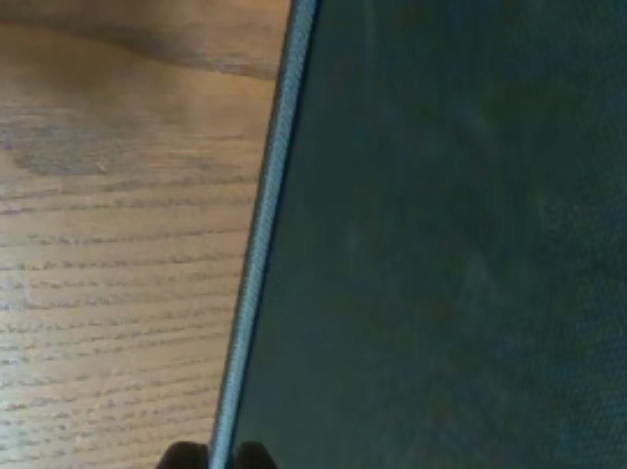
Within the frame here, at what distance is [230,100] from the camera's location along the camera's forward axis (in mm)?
132

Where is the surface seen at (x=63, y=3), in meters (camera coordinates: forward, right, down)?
(0.107, -0.037, -0.035)

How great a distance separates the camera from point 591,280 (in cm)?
8.4

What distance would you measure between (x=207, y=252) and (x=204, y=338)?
21 mm

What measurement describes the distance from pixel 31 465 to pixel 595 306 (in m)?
0.112

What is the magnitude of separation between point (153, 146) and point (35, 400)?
0.178 ft

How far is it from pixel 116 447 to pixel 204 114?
0.074 meters

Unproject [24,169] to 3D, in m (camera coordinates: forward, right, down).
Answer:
(0.116, -0.047, -0.010)

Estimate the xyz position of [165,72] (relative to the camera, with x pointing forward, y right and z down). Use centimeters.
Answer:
(12.2, -2.5, -2.7)

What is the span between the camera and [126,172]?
0.127 meters

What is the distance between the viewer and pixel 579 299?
8.5cm

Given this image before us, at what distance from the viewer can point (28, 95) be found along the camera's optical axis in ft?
0.363

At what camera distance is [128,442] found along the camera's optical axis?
157 millimetres

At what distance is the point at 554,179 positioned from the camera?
84 mm

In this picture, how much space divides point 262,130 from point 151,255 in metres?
0.031

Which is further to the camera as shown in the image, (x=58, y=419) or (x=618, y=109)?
(x=58, y=419)

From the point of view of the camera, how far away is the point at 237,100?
0.133 meters

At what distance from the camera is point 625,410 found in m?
0.086

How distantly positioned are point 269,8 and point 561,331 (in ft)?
0.239
